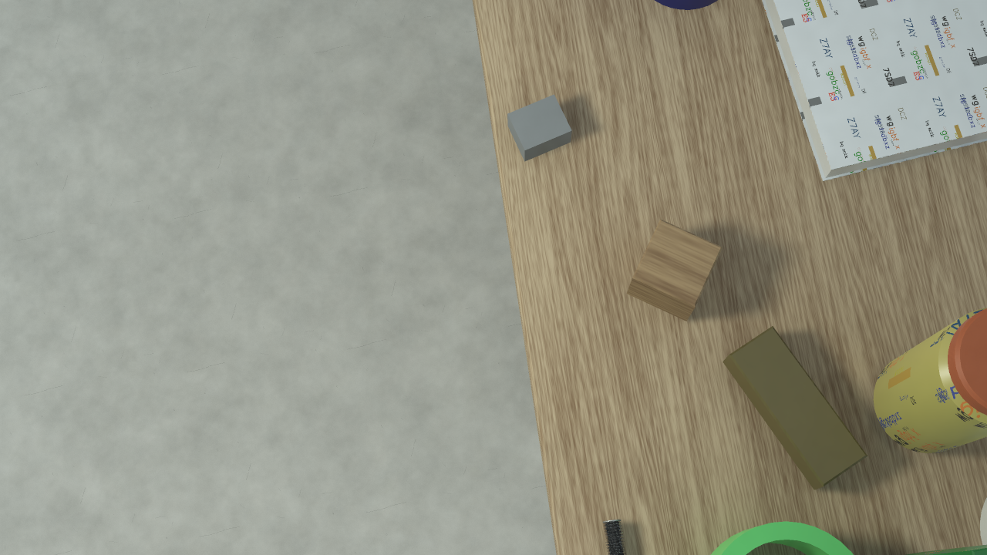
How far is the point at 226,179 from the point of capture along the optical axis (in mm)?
1774

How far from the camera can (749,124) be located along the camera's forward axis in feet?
2.746

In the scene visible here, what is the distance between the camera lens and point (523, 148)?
0.815m

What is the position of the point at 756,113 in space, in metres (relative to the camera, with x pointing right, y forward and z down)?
(0.180, 0.839, -0.112)

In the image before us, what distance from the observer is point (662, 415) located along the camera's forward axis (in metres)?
0.788

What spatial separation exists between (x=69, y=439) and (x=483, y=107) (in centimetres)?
74.5

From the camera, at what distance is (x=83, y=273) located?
174.3 cm

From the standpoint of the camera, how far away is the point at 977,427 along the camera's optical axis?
66.7 cm

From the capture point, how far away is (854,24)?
829 mm

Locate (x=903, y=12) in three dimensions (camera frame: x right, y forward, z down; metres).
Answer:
(0.277, 0.830, -0.179)

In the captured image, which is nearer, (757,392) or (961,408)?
(961,408)

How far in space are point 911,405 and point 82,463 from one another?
1.265 m

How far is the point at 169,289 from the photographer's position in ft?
5.691

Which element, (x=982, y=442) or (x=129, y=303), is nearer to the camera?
(x=982, y=442)

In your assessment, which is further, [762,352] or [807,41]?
[807,41]

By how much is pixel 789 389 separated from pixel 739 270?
90mm

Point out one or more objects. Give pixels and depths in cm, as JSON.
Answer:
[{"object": "block", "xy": [539, 127], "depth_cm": 81.6}]

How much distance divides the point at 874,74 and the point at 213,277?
1.133 meters
